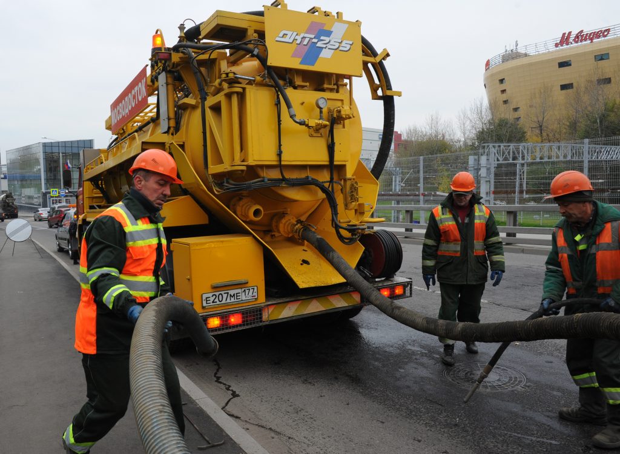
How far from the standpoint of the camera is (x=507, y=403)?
12.3 feet

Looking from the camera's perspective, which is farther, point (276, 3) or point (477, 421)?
point (276, 3)

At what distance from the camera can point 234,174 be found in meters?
4.74

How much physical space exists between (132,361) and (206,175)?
2938 millimetres

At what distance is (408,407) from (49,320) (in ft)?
17.4

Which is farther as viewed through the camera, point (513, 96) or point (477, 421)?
point (513, 96)

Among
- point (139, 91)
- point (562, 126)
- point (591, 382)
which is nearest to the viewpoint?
point (591, 382)

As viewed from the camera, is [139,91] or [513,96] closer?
[139,91]

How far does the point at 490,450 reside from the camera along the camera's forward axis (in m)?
3.10

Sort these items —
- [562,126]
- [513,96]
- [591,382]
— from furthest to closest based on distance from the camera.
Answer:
[513,96] → [562,126] → [591,382]

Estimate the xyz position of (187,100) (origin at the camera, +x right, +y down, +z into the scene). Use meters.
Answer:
(-1.30, -1.35, 5.26)

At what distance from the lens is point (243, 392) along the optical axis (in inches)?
163

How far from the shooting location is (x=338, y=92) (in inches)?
204

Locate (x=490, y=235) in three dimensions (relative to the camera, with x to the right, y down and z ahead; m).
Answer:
(1.74, 0.08, 4.77)

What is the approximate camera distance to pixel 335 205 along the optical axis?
5039mm

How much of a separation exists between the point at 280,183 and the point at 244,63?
4.92 feet

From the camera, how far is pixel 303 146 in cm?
479

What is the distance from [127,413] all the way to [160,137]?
3.09 meters

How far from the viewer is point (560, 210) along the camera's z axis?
338 cm

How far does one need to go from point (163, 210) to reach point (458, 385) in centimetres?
326

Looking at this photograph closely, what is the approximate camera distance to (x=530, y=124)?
48250 mm

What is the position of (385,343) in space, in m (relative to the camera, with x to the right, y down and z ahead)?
(0.82, 1.26, 5.33)

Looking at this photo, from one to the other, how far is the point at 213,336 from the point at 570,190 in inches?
136
